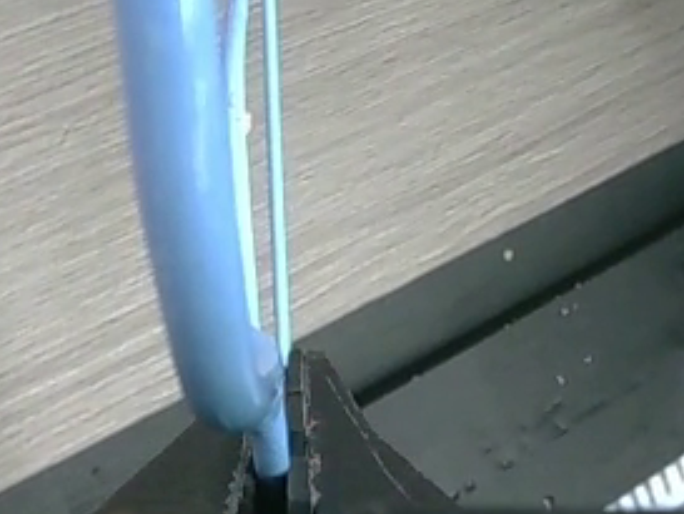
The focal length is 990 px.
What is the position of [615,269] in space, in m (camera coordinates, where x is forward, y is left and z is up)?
(0.493, -0.135, -0.006)

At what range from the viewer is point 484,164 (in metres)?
0.463

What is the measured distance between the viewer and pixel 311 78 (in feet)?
1.403

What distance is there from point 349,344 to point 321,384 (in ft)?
1.028

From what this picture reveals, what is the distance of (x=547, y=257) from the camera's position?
0.487 metres

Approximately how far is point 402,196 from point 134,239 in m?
0.123

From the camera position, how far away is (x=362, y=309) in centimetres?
44.1

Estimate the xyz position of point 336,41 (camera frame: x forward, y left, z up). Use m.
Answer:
(0.433, 0.002, 0.095)

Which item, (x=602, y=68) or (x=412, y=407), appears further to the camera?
(x=602, y=68)

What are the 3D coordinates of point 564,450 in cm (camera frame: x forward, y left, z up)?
(47.5, -10.6, -9.2)

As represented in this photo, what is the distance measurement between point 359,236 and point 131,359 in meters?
0.113

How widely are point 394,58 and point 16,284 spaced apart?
19.3 cm

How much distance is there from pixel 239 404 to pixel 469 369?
0.375 meters

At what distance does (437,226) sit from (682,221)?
0.485 feet

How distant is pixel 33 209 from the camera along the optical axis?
0.377 meters

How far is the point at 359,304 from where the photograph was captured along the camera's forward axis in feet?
1.427

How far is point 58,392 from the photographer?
1.247 feet

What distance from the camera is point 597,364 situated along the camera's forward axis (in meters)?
0.485

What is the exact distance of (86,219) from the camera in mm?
386
